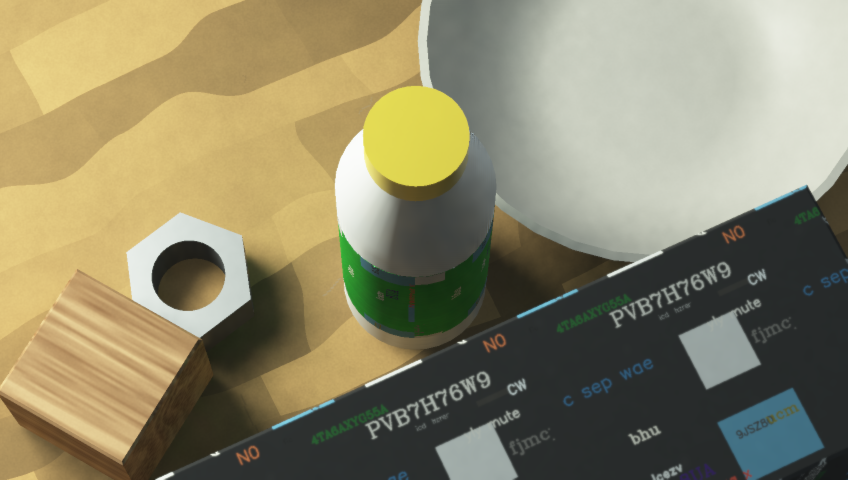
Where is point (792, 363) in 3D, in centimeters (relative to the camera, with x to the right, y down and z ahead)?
(7.6, 2.5, 47.6)

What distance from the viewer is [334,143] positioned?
79.7cm

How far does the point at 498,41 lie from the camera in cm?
79.9

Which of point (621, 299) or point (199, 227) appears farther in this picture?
point (199, 227)

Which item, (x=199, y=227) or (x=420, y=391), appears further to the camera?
(x=199, y=227)

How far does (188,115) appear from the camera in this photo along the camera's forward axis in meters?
0.800

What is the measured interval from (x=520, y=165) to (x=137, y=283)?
13.5cm

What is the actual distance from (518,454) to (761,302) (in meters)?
0.060

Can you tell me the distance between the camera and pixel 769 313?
0.479 metres

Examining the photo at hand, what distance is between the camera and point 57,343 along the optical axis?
2.384ft

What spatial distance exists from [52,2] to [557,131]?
18.4 cm

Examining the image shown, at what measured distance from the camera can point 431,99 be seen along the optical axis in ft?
2.134

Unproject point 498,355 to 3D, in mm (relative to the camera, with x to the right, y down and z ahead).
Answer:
(15, 24, 476)

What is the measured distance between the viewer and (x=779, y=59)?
31.47 inches

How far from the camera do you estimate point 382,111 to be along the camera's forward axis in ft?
2.130

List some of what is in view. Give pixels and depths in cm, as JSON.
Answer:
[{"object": "bottle", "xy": [415, 219], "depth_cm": 66.5}, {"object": "block", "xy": [107, 380], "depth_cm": 72.3}]

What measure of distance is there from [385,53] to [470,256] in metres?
0.134

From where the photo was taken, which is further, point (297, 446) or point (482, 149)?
point (482, 149)
